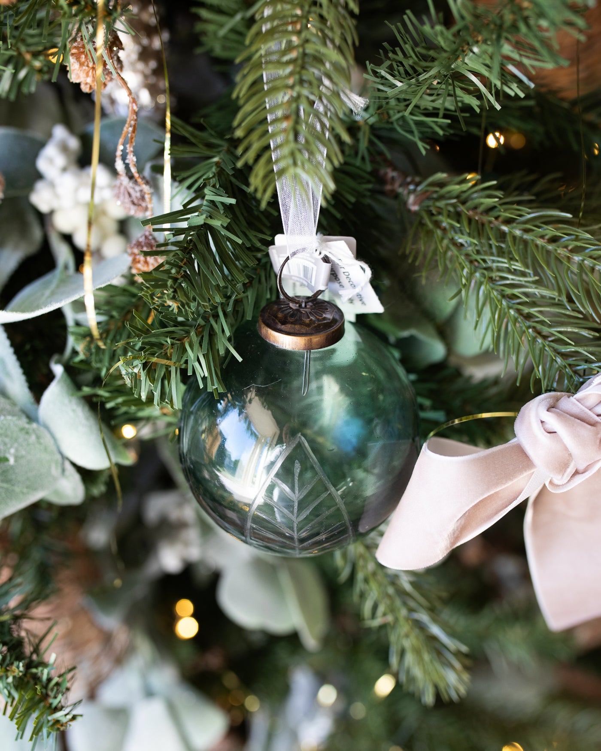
**Question:** Guess how far the green glass ball ornament is from the lens.
**Answer:** 240 mm.

**Question:** Camera distance of the artificial christmas tree branch at [409, 625]?
**Answer:** 346 mm.

**Question:** How much distance separates the camera from the paper hang tag?
**Answer:** 254 mm.

**Question:** Camera-wise, pixel [26, 119] or pixel [192, 542], which is closer?
**Answer:** Pixel [26, 119].

**Question:** Compute the norm of the vector from the paper hang tag at [336, 273] to the artificial christmas tree branch at [409, 625].
**Answer:** 174 mm.

**Question:** pixel [581, 498] further than 140 mm from cam
Yes or no?
**Answer:** Yes.

